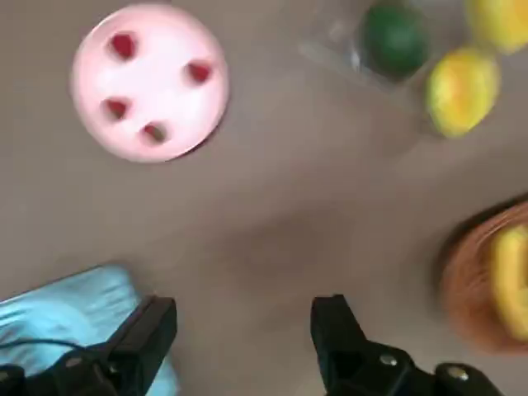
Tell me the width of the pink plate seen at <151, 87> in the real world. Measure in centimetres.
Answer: 20.3
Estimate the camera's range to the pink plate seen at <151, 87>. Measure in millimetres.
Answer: 445
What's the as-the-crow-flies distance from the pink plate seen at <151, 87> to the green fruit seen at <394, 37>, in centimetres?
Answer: 32.5
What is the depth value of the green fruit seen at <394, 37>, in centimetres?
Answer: 38.2
